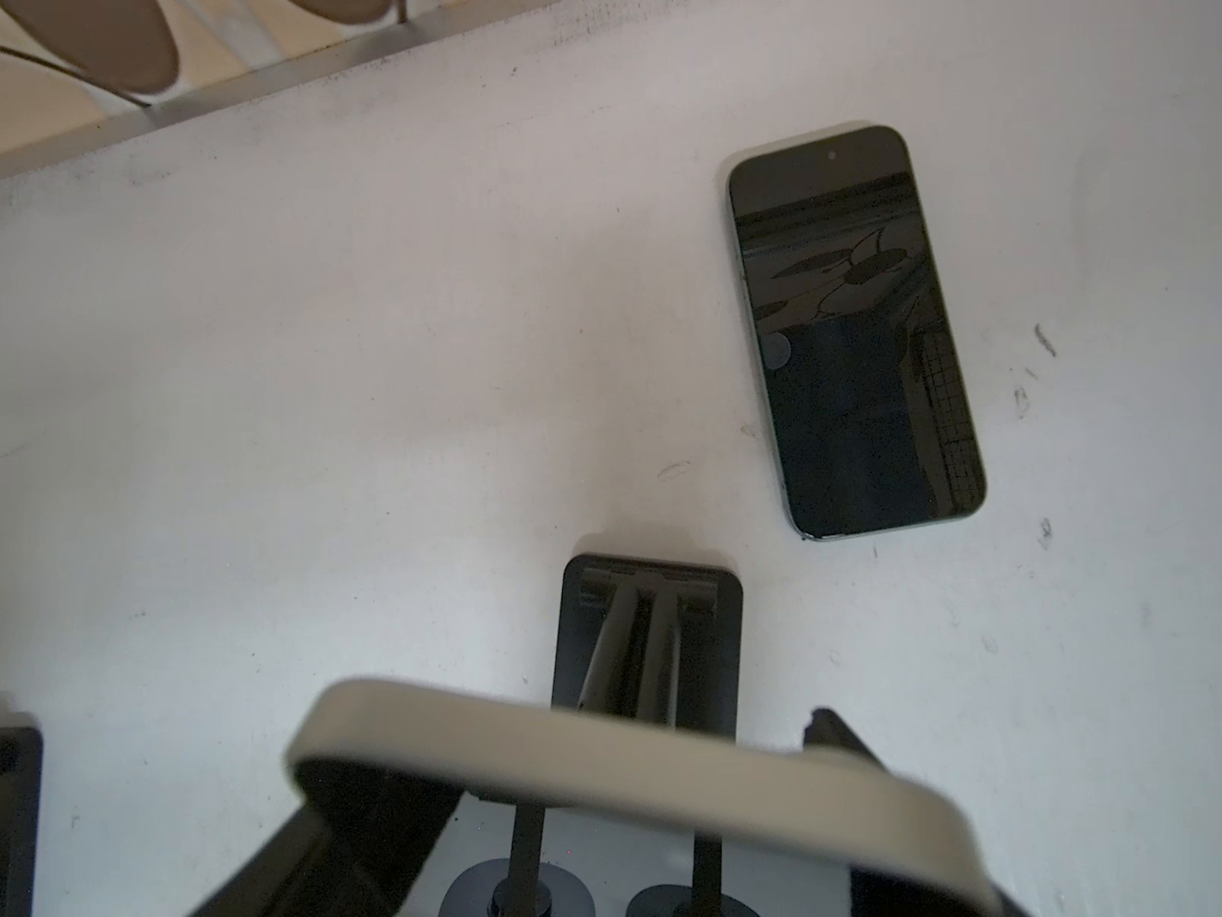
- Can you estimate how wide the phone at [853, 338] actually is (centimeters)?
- 7.2 cm.
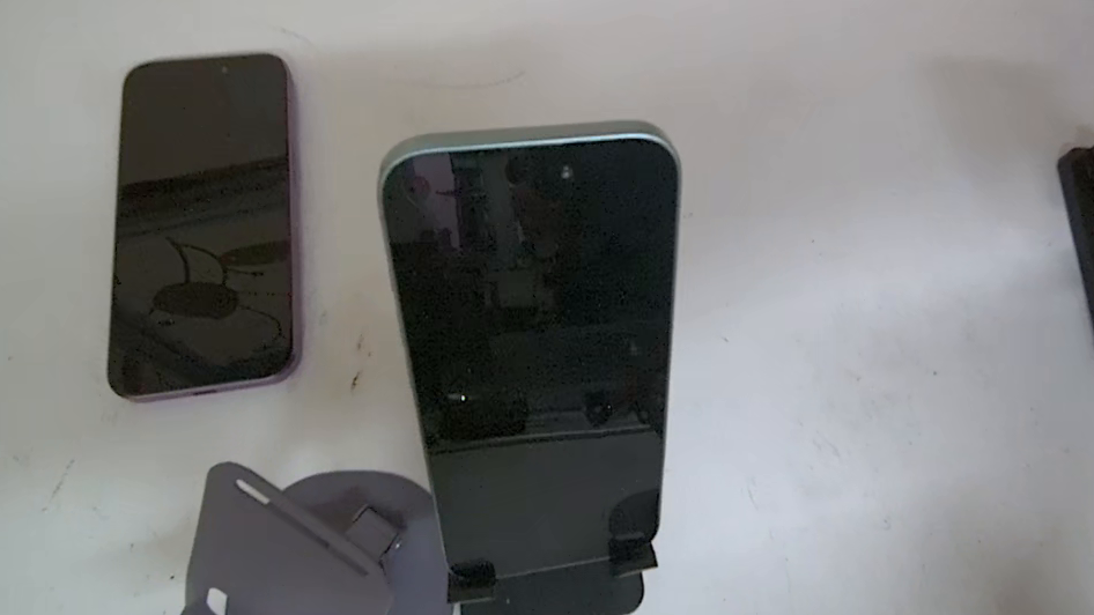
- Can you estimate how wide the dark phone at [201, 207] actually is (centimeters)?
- 7.2 cm.
